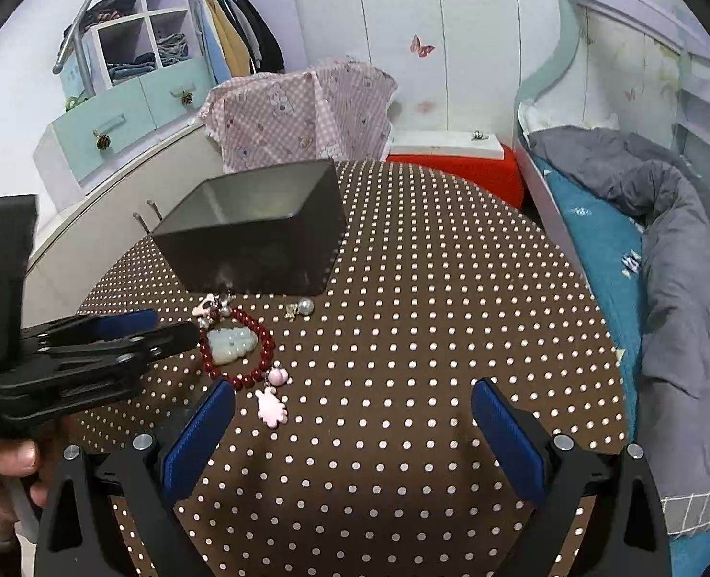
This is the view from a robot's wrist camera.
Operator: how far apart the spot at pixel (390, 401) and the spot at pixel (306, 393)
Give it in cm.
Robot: 4.7
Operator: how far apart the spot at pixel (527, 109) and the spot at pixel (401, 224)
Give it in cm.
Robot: 143.0
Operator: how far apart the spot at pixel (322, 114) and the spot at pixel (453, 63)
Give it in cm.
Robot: 88.0
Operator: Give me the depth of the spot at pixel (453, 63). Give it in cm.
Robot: 110.9
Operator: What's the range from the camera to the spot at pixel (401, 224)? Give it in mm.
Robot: 258
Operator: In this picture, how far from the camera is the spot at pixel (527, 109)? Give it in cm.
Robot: 108.6
